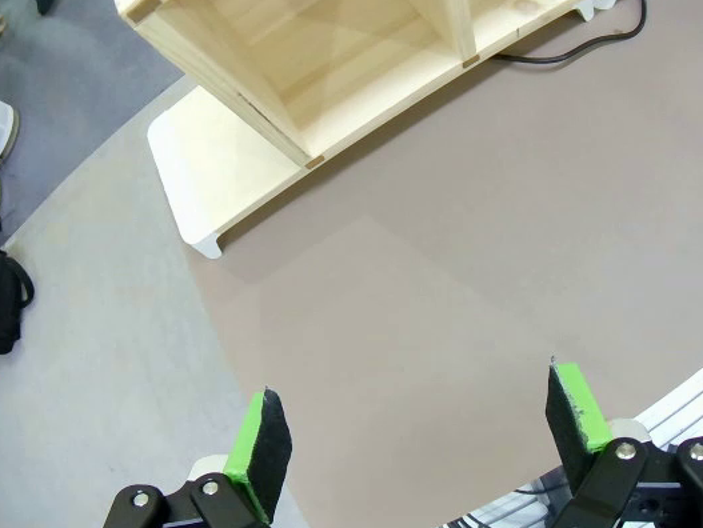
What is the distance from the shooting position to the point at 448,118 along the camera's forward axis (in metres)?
0.520

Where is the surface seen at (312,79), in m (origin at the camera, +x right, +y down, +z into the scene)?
(-0.043, -0.200, 0.498)

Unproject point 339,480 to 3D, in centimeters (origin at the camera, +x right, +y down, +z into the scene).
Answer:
(-1.4, 23.9, 49.7)

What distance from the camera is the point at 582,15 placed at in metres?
0.474

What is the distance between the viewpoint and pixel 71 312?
1.712m

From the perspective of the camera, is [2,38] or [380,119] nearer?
[380,119]

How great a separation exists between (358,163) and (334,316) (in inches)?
6.94

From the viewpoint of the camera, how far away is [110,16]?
197.3cm

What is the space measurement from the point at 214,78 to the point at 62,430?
6.247 feet

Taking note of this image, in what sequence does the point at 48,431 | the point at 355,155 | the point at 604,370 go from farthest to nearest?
the point at 48,431
the point at 355,155
the point at 604,370

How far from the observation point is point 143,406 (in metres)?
1.534

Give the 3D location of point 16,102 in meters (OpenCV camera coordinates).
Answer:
(-1.887, -0.889, 2.143)

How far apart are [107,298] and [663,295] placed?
174.7cm

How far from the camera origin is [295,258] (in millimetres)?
553

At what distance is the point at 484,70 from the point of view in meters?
0.515

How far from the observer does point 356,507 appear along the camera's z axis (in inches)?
19.13

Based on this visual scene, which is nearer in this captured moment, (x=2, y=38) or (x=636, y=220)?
(x=636, y=220)

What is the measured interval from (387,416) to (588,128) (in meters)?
0.379

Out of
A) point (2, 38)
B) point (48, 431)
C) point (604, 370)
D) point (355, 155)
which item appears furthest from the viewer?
point (2, 38)

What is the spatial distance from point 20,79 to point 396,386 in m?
2.843

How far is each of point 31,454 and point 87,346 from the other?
67.5 cm

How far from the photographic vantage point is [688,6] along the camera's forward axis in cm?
44.1
